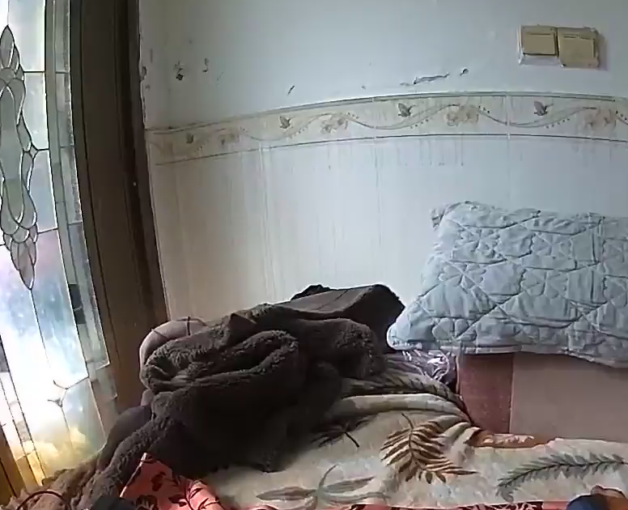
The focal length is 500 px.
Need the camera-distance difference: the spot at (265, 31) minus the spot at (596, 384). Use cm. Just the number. 48.3
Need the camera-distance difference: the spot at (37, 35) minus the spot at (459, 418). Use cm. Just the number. 16.3
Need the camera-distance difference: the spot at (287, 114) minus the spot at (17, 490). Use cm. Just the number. 33.3
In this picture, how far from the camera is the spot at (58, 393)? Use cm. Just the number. 105.5
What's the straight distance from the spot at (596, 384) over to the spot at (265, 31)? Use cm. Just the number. 110.0
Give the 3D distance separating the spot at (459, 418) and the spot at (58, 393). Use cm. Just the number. 91.5
